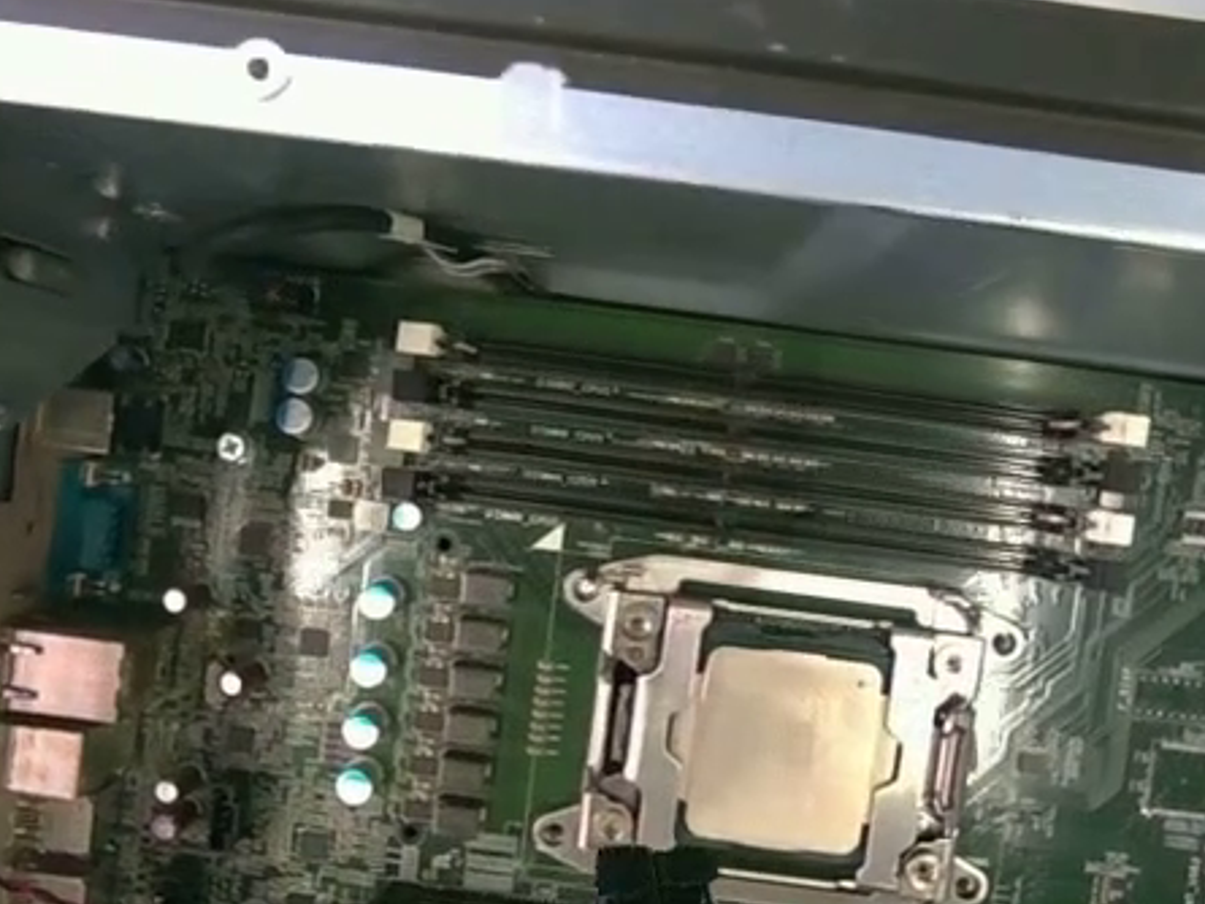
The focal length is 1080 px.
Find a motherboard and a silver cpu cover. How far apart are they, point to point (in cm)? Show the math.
Motherboard: pixel (1016, 661), depth ≈ 23.9 cm
Silver cpu cover: pixel (808, 748), depth ≈ 23.2 cm
Difference in the image plane ≈ 5.1 cm
Depth difference = 23.9 - 23.2 = 0.7 cm
Total distance = √(difference in the image plane² + depth difference²) = √(5.1² + 0.7²) = 5.1 cm
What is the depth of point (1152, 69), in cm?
8.7
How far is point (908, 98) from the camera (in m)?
0.089
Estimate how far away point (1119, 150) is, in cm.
8.9
